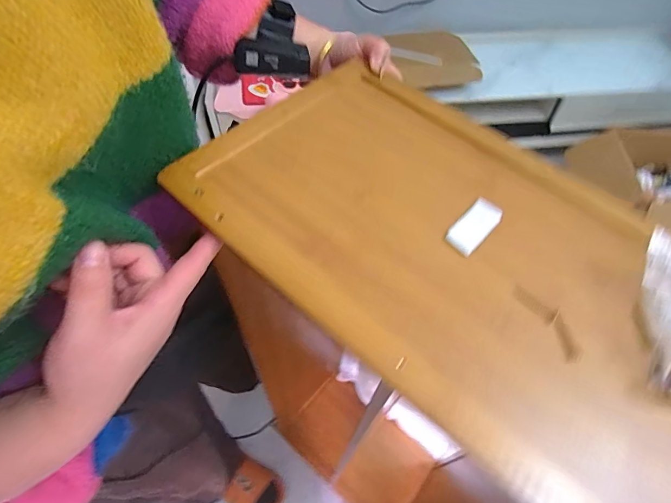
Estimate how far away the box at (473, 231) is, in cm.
28.3
